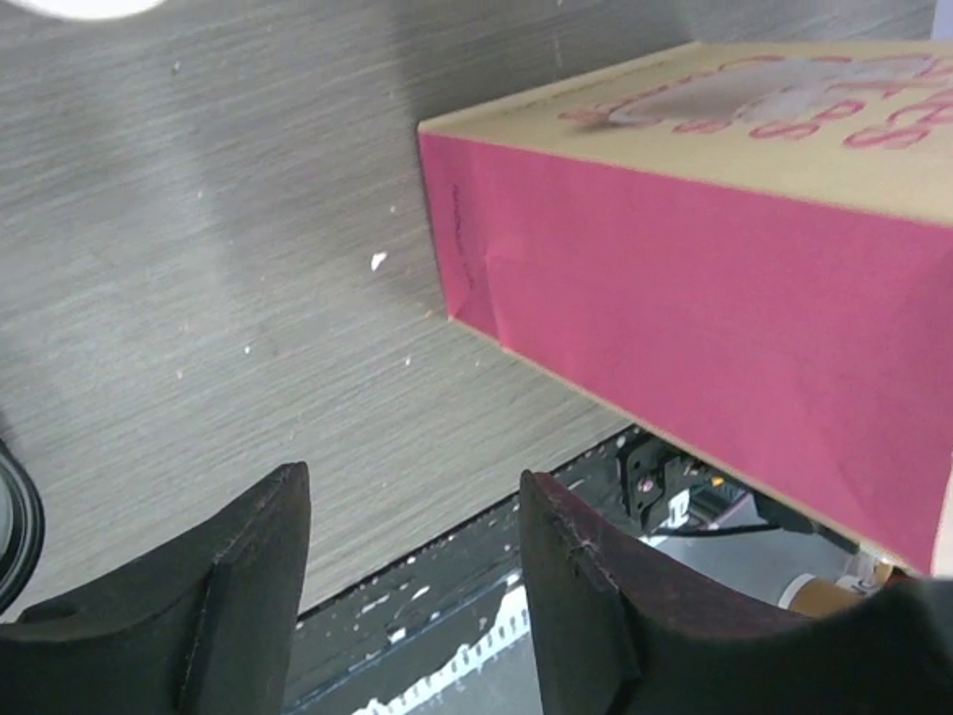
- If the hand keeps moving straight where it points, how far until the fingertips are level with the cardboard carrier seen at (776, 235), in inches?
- 3.2 inches
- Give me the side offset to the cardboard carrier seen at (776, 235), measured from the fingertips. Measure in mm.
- right: 104 millimeters
